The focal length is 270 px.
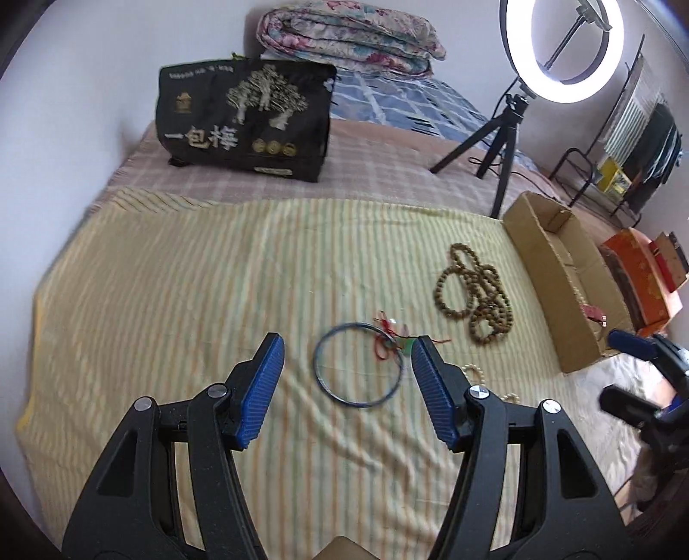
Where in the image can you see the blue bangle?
(358,366)

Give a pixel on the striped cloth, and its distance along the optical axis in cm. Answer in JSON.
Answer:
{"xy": [194, 280], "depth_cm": 20.8}

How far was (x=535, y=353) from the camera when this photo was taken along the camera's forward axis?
9.18 inches

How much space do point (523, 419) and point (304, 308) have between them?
183mm

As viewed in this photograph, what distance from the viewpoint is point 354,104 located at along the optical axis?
0.559 meters

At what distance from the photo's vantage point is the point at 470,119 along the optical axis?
0.785 meters

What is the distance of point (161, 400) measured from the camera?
14.6 cm

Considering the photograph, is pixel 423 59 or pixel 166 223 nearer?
pixel 166 223

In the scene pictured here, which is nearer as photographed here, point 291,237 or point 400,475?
point 400,475

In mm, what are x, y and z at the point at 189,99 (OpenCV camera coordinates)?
(-191, -211, 232)

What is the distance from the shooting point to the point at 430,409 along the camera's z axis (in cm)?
8.5

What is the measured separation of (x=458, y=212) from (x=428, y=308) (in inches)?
6.49

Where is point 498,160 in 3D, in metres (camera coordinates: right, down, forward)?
(0.372, -0.269, 0.527)

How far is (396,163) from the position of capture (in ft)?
1.286

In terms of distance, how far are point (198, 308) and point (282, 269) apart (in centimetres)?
8.3

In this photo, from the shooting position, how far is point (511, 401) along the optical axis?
0.198 meters

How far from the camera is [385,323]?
222 millimetres

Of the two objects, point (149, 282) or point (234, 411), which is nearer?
point (234, 411)

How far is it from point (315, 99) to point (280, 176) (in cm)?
10.9
